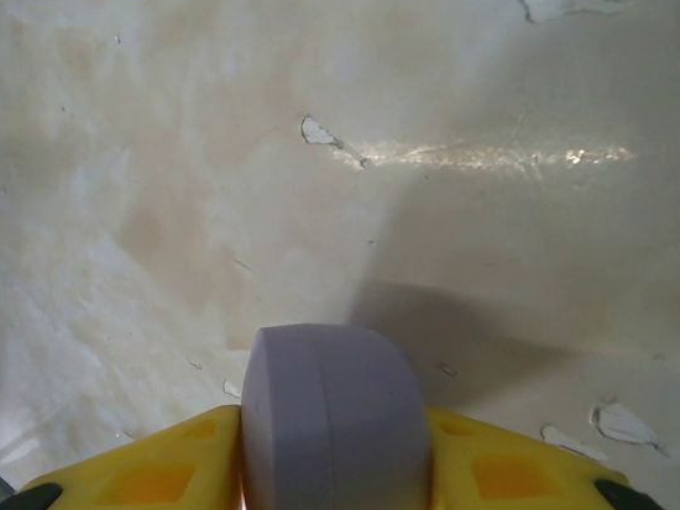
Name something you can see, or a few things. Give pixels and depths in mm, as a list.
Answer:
- case (334, 422): 73 mm

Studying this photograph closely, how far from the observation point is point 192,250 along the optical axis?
0.467ft

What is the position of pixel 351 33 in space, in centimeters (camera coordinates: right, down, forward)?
(0.2, -4.6, 10.0)

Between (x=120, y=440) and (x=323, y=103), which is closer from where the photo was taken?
(x=323, y=103)

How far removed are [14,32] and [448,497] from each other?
8.52 inches

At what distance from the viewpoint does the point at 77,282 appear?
187mm

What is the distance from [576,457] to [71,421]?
0.217m

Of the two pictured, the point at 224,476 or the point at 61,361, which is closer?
the point at 224,476

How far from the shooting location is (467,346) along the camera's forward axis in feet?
0.323

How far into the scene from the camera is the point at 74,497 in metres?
0.060

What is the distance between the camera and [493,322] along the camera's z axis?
9.4 cm

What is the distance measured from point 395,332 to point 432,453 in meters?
0.035

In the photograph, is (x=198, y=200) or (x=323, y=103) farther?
(x=198, y=200)

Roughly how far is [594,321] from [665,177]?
2.6cm

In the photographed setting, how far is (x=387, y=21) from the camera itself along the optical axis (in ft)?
0.312

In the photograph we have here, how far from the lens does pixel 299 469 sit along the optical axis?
0.071 meters

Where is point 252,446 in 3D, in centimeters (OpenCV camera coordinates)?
(-1.4, 3.1, 7.9)

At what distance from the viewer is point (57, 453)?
9.09 inches
